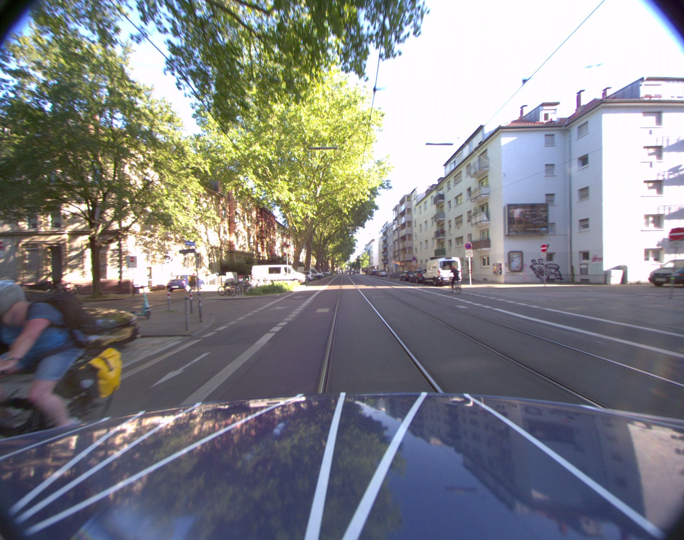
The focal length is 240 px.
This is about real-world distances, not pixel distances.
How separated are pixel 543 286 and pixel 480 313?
15.4 metres

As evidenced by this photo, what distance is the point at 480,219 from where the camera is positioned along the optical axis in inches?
969

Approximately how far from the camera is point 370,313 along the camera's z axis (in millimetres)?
9133

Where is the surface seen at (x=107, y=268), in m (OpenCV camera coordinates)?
(-18.85, -0.31, 19.22)

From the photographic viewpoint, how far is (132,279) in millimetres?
19426

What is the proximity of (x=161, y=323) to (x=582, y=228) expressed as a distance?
30.6 m

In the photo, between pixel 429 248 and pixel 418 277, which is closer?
pixel 418 277

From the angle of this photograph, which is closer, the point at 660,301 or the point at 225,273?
the point at 660,301

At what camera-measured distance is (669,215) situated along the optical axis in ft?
62.7

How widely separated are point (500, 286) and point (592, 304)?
33.8ft

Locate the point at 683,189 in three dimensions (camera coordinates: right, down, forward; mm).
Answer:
(26993, -6636, 19090)

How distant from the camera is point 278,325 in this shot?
7809mm

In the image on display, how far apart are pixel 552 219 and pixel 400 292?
56.3 ft

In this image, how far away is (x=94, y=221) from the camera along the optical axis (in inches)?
634

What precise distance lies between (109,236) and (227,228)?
54.9 ft

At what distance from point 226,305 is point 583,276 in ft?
93.1

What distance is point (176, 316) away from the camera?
1029cm

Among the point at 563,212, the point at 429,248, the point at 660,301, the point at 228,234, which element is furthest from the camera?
the point at 429,248

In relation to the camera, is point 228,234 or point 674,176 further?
point 228,234

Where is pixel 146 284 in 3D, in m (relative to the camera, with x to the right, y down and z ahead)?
(-17.09, 1.04, 20.79)

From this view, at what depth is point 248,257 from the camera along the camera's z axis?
1653 inches

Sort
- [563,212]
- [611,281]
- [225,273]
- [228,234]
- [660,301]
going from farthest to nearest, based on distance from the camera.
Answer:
1. [228,234]
2. [225,273]
3. [563,212]
4. [611,281]
5. [660,301]

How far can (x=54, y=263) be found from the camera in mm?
19682
